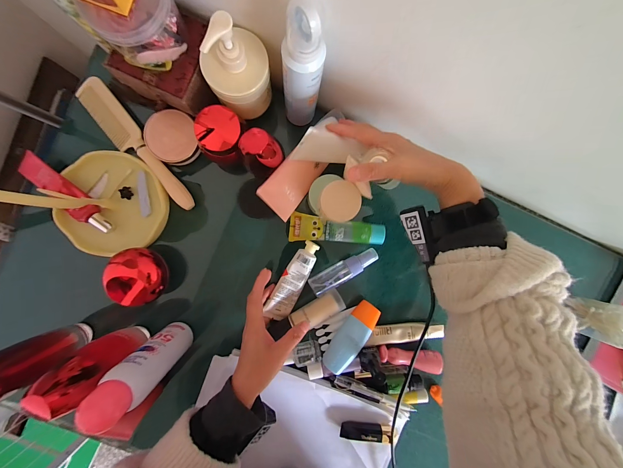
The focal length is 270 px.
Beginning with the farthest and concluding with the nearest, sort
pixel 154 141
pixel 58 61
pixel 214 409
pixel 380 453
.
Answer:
pixel 58 61, pixel 380 453, pixel 154 141, pixel 214 409

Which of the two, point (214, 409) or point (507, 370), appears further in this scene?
point (214, 409)

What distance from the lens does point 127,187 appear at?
39.5 cm

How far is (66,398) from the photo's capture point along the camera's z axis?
25.8 centimetres

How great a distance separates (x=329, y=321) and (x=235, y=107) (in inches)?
13.02

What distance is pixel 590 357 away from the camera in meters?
0.45

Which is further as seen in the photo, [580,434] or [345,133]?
[345,133]

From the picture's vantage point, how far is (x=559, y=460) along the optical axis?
0.19m

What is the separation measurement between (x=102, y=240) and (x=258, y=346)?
271 millimetres

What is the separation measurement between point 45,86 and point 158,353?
0.72 meters

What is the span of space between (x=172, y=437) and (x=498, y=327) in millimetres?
353

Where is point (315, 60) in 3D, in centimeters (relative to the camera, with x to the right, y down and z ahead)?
(0.4, -17.2, 26.9)

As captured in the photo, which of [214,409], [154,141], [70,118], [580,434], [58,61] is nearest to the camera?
[580,434]

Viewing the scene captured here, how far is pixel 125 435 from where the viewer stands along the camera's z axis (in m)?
0.29

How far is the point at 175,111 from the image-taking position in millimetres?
373

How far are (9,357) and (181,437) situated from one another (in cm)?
20.5

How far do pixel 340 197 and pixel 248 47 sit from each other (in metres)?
0.20

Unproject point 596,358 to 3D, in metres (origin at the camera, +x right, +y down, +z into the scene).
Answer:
(0.468, 0.204, 0.442)

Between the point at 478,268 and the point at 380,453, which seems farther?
the point at 380,453

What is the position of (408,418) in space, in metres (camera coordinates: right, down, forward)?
(0.150, 0.285, 0.418)

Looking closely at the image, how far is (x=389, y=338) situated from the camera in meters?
0.41

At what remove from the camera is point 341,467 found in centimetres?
41.2

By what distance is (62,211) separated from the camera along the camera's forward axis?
0.38m
